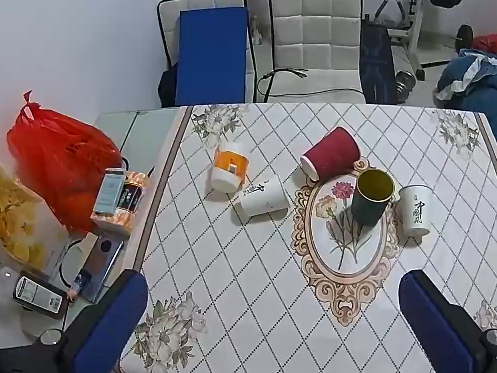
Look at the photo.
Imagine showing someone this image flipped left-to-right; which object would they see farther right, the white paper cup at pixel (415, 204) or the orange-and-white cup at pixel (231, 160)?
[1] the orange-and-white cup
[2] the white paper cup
1
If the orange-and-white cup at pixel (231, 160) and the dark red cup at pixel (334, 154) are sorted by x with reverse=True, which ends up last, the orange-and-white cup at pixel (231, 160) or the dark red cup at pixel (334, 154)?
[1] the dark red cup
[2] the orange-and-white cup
2
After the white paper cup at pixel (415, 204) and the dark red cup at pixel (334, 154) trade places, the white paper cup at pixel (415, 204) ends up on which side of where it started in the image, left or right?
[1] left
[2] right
1
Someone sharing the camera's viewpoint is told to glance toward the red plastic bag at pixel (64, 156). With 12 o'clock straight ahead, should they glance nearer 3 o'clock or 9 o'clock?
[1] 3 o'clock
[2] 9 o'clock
2
